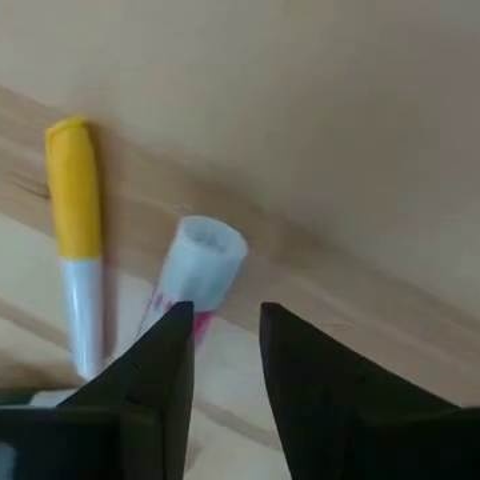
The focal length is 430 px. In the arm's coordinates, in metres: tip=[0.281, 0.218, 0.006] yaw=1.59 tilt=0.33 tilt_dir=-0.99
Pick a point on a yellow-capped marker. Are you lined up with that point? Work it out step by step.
Yellow-capped marker: at (72, 167)
Going straight down, the gripper lands at: (238, 281)
Offset right in the picture ≈ -0.042 m
Offset up in the picture ≈ 0.032 m
Picture right, in the arm's axes = (cos(yaw), sin(yaw)) = (cos(1.59), sin(1.59)) = (-0.019, 1.000)
Picture up, in the arm's axes = (-sin(yaw), cos(yaw)) = (-1.000, -0.019)
Move = offset right · picture right + offset up · picture up = -0.042 · (-0.019, 1.000) + 0.032 · (-1.000, -0.019) = (-0.031, -0.043) m
Goal = tip + move = (0.281, 0.218) + (-0.031, -0.043) = (0.250, 0.175) m
Length of the move = √((-0.031)² + (-0.043)²) = 0.053 m
Lined up (within 0.02 m)? 0.053 ≥ 0.02, so no
